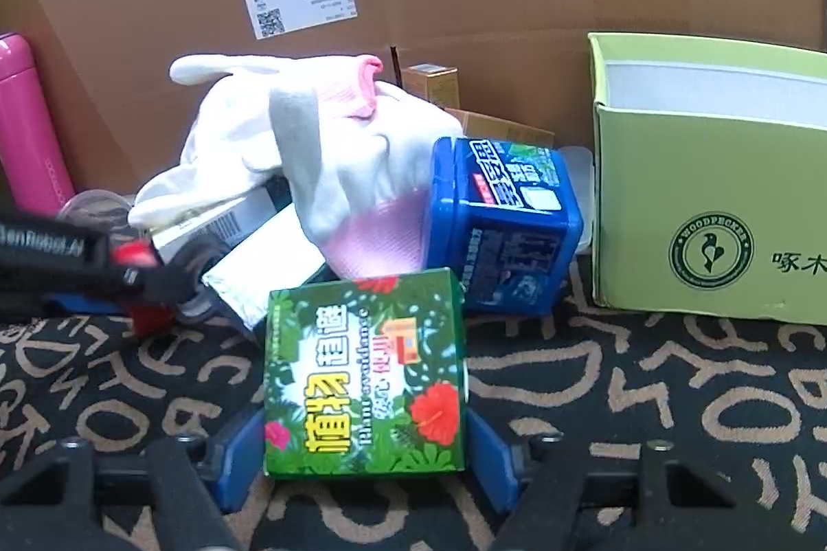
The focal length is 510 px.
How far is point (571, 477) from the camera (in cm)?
8.1
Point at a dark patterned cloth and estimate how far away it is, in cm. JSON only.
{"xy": [795, 413], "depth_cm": 12.4}
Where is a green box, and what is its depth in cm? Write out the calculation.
Pixel: (364, 364)
Edges: (265, 378), (463, 369)
Span in the image = √((463 - 265)² + (378 - 369)²) = 198 px
Physical span ≈ 5.2 cm
Distance from the camera = focal length × physical span / span in the image = 510 × 5.2 / 198 = 13.4 cm
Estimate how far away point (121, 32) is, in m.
0.328
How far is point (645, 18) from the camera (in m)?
0.249
